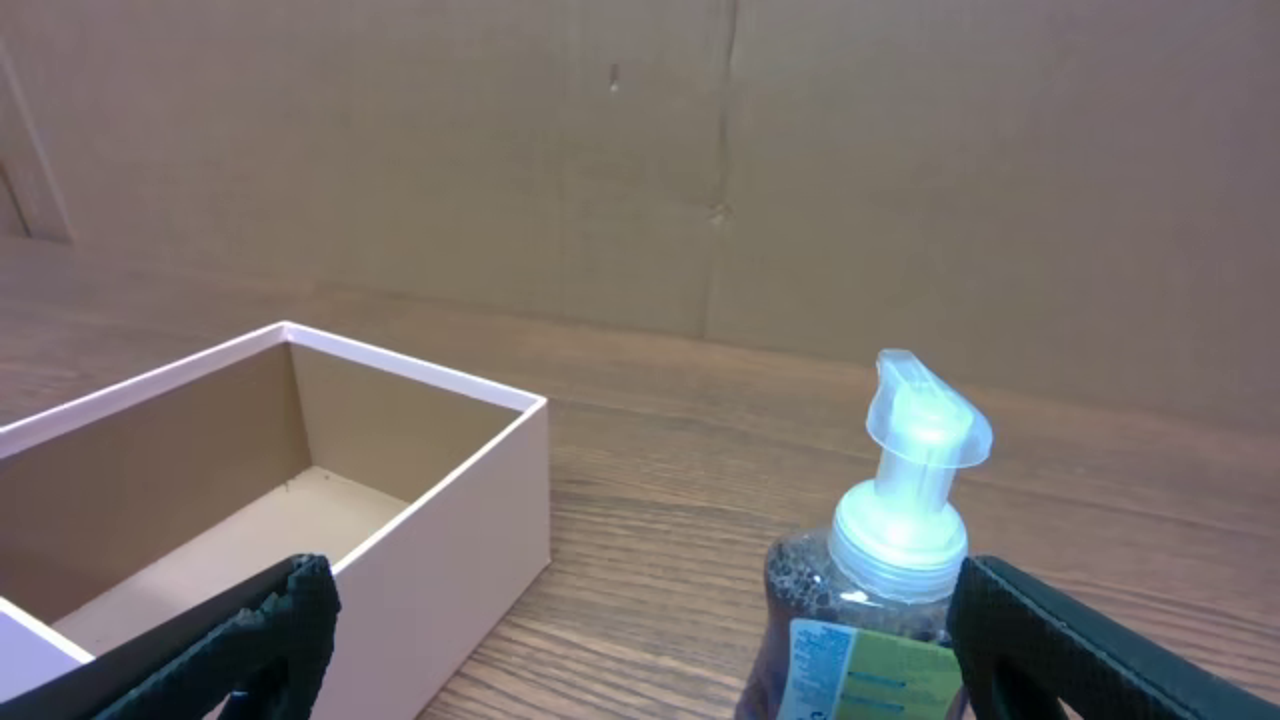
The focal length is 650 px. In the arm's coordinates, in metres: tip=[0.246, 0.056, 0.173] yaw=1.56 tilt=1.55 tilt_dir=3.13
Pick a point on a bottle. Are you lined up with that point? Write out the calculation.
Bottle: at (855, 661)
Going straight down, the gripper lands: below the image
Gap right in the image ≈ 0.079 m
Gap up in the image ≈ 0.078 m
Image right, in the arm's axes = (cos(yaw), sin(yaw)) = (cos(1.56), sin(1.56)) = (0.011, 1.000)
Image up, in the arm's axes = (-sin(yaw), cos(yaw)) = (-1.000, 0.011)
Move = gap right × image right + gap up × image up = 0.079 × (0.011, 1.000) + 0.078 × (-1.000, 0.011) = (-0.077, 0.080) m
Goal = tip + move = (0.246, 0.056) + (-0.077, 0.080) = (0.169, 0.136) m
Length of the move = √((-0.077)² + 0.080²) = 0.111 m
Lined up (within 0.02 m)? 0.111 ≥ 0.02, so no
